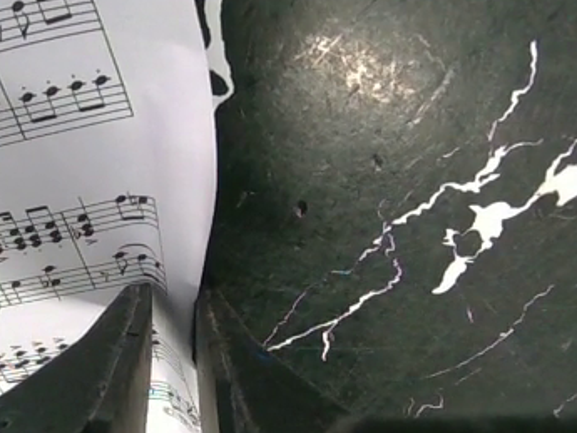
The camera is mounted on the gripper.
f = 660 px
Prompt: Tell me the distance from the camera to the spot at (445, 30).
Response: 4.6 inches

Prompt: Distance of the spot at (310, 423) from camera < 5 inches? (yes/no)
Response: Yes

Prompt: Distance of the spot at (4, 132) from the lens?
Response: 4.6 inches

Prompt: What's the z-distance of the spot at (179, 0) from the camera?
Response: 4.2 inches

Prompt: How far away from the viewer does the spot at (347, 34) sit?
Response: 4.5 inches

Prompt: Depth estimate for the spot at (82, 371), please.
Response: 3.5 inches

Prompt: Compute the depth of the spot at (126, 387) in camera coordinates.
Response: 3.4 inches

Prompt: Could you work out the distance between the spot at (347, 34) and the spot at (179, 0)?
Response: 1.1 inches

